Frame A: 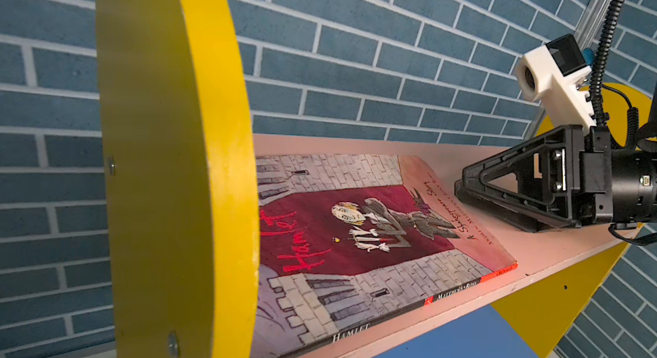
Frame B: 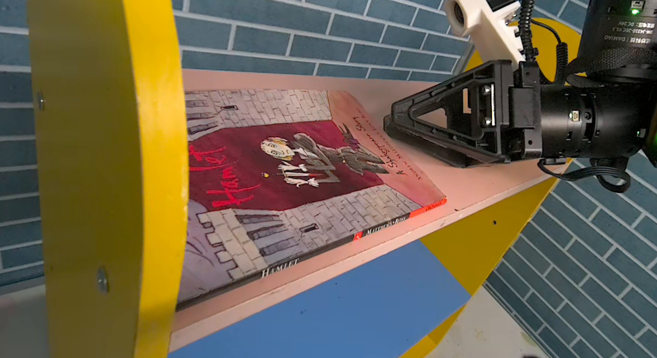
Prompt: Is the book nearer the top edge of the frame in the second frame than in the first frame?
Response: Yes.

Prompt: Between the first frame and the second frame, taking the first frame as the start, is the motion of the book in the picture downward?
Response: No.

